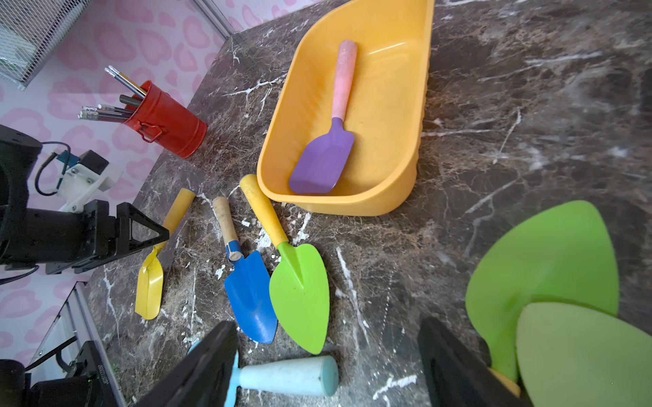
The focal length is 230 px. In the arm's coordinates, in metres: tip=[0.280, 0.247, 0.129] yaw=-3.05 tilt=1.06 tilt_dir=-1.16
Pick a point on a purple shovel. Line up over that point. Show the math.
Purple shovel: at (322, 161)
Going straight down, the gripper lands at: (395, 337)
Error right in the image ≈ -0.055 m
Error up in the image ≈ 0.171 m
Image right, in the arm's axes = (cos(yaw), sin(yaw)) = (cos(-3.05), sin(-3.05)) = (-0.996, -0.091)
Image up, in the arm's axes = (-sin(yaw), cos(yaw)) = (0.091, -0.996)
Move = error right × image right + error up × image up = -0.055 × (-0.996, -0.091) + 0.171 × (0.091, -0.996) = (0.070, -0.165) m
New position = tip + move = (0.280, 0.247) + (0.070, -0.165) = (0.350, 0.082) m
Distance to move = √(0.070² + (-0.165)²) = 0.179 m
Already lined up (within 0.02 m)? 0.179 ≥ 0.02, so no
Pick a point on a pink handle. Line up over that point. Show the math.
Pink handle: at (347, 53)
Going straight down, the gripper lands at: (395, 337)
Error right in the image ≈ -0.003 m
Error up in the image ≈ 0.295 m
Image right, in the arm's axes = (cos(yaw), sin(yaw)) = (cos(-3.05), sin(-3.05)) = (-0.996, -0.091)
Image up, in the arm's axes = (-sin(yaw), cos(yaw)) = (0.091, -0.996)
Move = error right × image right + error up × image up = -0.003 × (-0.996, -0.091) + 0.295 × (0.091, -0.996) = (0.030, -0.294) m
New position = tip + move = (0.280, 0.247) + (0.030, -0.294) = (0.310, -0.047) m
Distance to move = √(0.030² + (-0.294)²) = 0.296 m
Already lined up (within 0.02 m)? 0.296 ≥ 0.02, so no
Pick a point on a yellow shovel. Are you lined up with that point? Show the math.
Yellow shovel: at (150, 274)
Going straight down, the gripper lands at: (395, 337)
Error right in the image ≈ -0.361 m
Error up in the image ≈ 0.079 m
Image right, in the arm's axes = (cos(yaw), sin(yaw)) = (cos(-3.05), sin(-3.05)) = (-0.996, -0.091)
Image up, in the arm's axes = (-sin(yaw), cos(yaw)) = (0.091, -0.996)
Move = error right × image right + error up × image up = -0.361 × (-0.996, -0.091) + 0.079 × (0.091, -0.996) = (0.367, -0.046) m
New position = tip + move = (0.280, 0.247) + (0.367, -0.046) = (0.647, 0.201) m
Distance to move = √(0.367² + (-0.046)²) = 0.370 m
Lined up (within 0.02 m)? 0.370 ≥ 0.02, so no
